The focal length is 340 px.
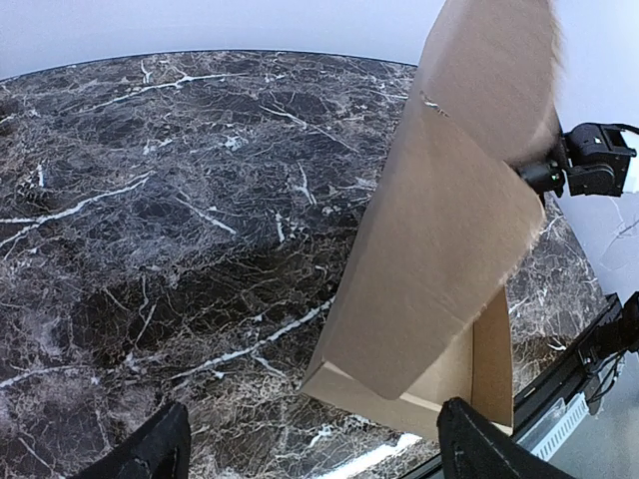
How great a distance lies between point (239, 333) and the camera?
1.084 feet

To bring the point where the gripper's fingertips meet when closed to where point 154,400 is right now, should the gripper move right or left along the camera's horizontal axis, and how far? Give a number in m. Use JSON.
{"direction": "left", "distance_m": 0.149}

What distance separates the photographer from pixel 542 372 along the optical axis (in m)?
0.418

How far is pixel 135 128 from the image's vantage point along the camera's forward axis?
0.412 meters

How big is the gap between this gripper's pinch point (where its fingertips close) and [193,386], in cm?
24.4

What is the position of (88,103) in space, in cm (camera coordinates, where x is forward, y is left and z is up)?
(40.9, 33.3, 20.5)

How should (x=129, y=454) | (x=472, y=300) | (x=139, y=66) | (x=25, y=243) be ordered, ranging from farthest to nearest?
(x=139, y=66) → (x=25, y=243) → (x=472, y=300) → (x=129, y=454)

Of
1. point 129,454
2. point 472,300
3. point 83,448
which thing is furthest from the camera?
point 83,448

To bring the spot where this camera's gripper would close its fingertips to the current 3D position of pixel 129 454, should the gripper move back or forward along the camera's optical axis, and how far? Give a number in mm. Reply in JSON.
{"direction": "back", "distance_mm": 31}

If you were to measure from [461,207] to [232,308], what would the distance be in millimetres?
267

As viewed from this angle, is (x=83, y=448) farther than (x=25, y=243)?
No

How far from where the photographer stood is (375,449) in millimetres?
308

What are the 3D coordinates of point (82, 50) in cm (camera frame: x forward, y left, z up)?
(44.7, 40.5, 33.8)

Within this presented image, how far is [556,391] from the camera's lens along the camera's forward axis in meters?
0.408

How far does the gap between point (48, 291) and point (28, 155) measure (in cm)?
20.7

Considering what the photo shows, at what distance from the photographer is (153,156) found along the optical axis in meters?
0.399

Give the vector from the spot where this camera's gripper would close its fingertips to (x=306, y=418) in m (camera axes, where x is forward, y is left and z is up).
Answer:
(0.214, 0.007, -0.121)

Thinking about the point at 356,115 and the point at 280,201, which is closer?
the point at 280,201

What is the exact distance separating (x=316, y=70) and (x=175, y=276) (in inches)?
18.45

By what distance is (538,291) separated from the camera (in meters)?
0.497

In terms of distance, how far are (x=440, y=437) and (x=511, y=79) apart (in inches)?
5.01

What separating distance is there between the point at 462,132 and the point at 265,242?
0.295m

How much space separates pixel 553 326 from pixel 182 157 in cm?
63.5

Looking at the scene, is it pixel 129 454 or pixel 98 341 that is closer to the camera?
pixel 129 454

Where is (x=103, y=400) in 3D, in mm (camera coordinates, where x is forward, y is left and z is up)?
(256, 194, -149)

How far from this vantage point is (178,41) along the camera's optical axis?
1.712 feet

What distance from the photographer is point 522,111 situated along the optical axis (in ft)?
0.350
